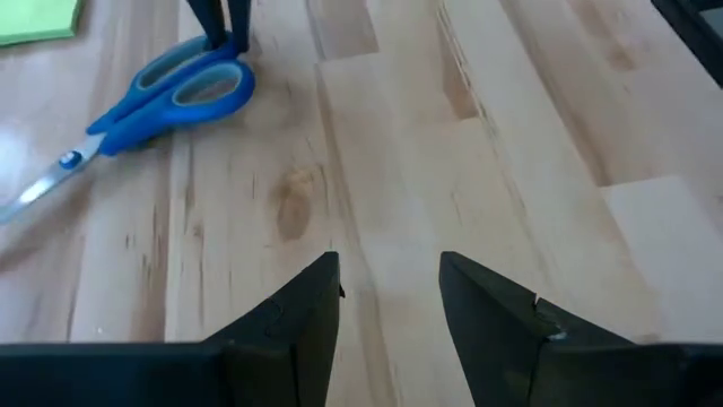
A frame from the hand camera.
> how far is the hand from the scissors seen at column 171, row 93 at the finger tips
7.0 in
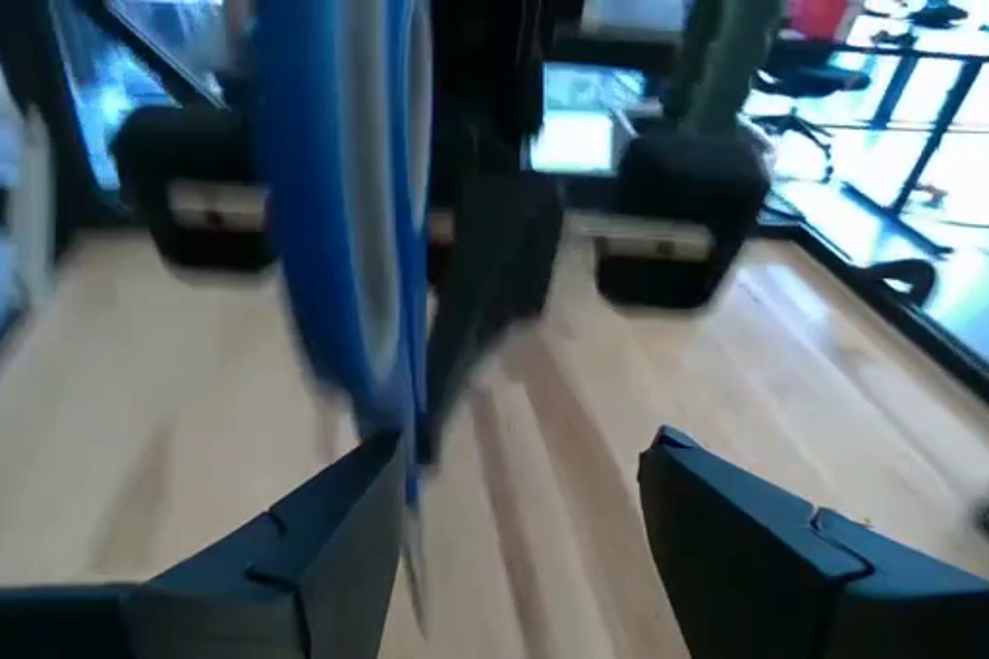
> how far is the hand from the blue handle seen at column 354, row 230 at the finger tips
2.0 in
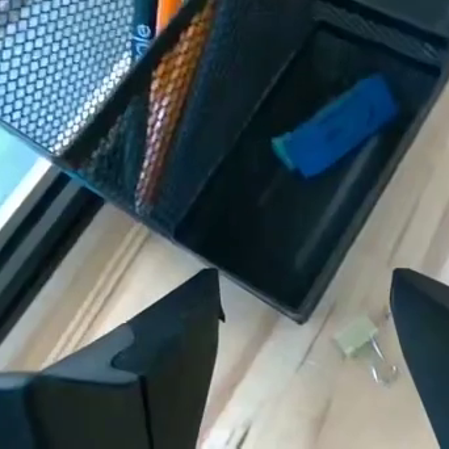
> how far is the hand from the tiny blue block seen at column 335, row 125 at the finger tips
3.6 in
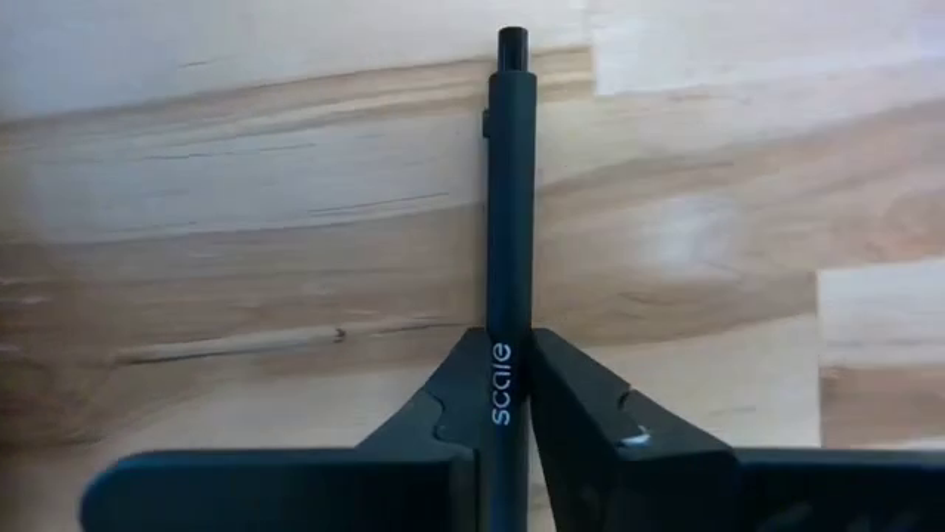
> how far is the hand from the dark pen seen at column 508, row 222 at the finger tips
1.2 in
